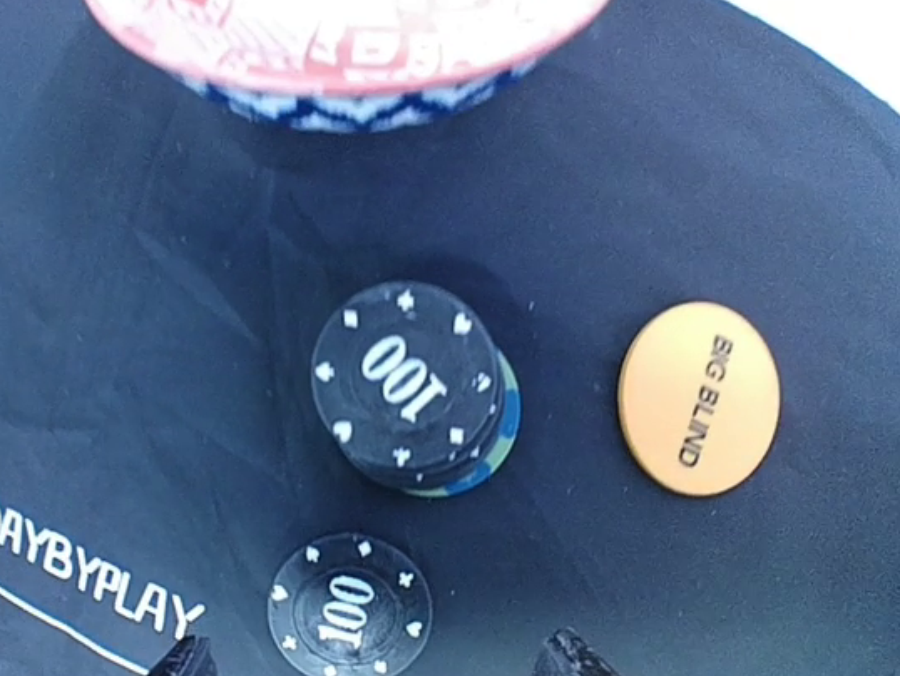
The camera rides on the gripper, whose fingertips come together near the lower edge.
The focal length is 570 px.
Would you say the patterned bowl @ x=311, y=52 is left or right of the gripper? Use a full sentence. In this image, the patterned bowl @ x=311, y=52 sits on the gripper's left.
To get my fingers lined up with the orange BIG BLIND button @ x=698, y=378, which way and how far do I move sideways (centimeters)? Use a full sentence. The horizontal offset in the image from the tool tip to the orange BIG BLIND button @ x=698, y=378 is 8.1 cm to the right.
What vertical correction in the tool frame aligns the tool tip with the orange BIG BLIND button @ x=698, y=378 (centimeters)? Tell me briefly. Shift 3.2 cm up.
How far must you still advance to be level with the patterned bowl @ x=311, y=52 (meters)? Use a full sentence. Looking down the gripper's axis, the fingertips are behind the patterned bowl @ x=311, y=52 by 0.091 m.
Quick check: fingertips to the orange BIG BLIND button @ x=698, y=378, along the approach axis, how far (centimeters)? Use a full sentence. The remaining forward travel before the fingers are even with the orange BIG BLIND button @ x=698, y=378 is 5.1 cm.
